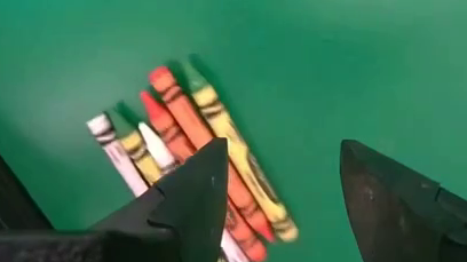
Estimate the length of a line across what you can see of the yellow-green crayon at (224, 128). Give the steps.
Actual size ≈ 9.3 cm
Edge pixels: (184, 62), (291, 240)
Size in the image = √((291 − 184)² + (240 − 62)²) = 208 px
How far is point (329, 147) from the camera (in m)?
0.157
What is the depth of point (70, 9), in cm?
14.5
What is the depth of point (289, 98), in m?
0.152
